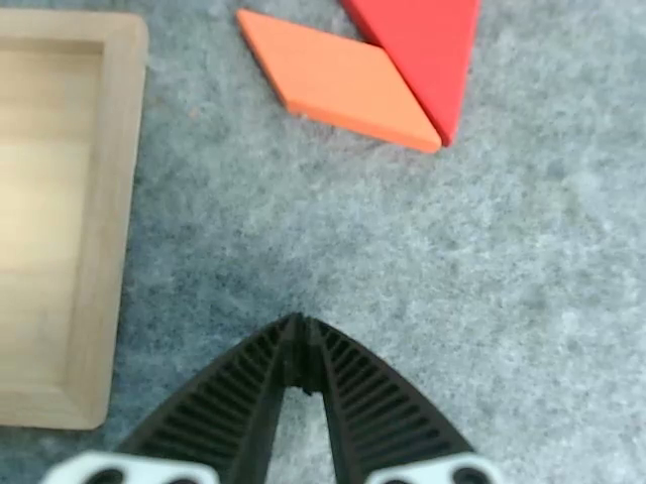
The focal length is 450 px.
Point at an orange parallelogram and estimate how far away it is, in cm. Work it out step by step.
Pixel: (335, 80)
Opposite edges: (326, 122), (350, 39)
Apparent size = √((350 − 326)² + (122 − 39)²) = 86 px
Actual size ≈ 2.6 cm
Distance = focal length × actual size / apparent size = 450 × 2.6 / 86 = 13.6 cm
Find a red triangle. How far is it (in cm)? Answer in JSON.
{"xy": [427, 35], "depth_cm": 14.1}
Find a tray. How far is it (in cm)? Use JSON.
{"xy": [73, 66], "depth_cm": 14.2}
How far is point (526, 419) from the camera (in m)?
0.133
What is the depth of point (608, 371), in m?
0.136
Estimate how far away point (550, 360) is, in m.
0.136
